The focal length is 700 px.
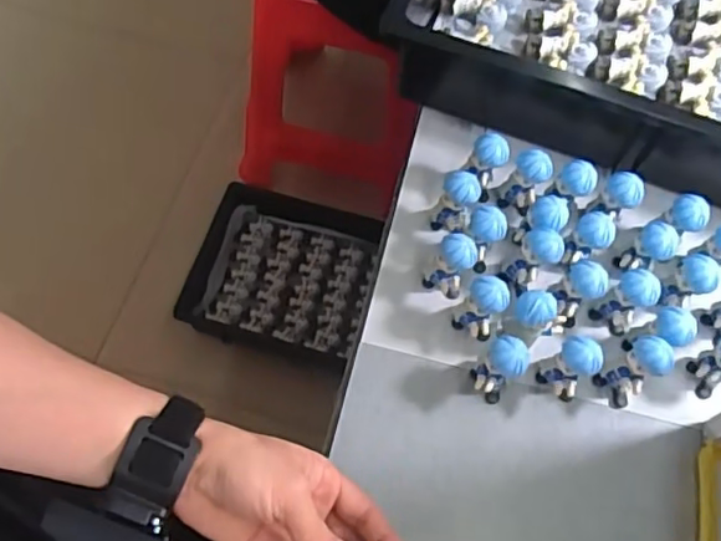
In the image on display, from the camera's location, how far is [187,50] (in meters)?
1.773

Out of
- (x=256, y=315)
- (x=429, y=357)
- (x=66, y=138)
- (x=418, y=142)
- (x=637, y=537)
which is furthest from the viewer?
(x=66, y=138)

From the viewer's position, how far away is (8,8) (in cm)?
178.6

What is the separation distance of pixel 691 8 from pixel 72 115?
1.614 m

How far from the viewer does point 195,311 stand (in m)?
1.305

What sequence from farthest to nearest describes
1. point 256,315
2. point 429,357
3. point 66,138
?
1. point 66,138
2. point 256,315
3. point 429,357

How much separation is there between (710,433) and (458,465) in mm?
179

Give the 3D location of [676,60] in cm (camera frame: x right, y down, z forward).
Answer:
(28.6, -19.0, 66.1)

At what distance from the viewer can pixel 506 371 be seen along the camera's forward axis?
469mm

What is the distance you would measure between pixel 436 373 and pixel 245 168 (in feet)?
3.487

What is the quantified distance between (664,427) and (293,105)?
132.5 centimetres

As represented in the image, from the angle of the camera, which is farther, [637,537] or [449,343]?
[449,343]

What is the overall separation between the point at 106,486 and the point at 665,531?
35.4 centimetres

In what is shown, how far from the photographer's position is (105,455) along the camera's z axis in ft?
1.132

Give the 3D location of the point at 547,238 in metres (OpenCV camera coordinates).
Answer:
(0.132, -0.023, 0.510)

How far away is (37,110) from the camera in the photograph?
1855mm

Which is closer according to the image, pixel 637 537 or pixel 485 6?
pixel 637 537

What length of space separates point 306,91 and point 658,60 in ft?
3.681

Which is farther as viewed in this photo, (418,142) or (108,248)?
(108,248)

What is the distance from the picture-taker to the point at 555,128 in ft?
2.132

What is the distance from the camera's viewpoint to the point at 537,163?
54.1 centimetres

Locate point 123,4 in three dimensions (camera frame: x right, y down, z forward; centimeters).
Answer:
(-60.1, -67.1, 175.9)

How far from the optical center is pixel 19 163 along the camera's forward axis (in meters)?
1.873
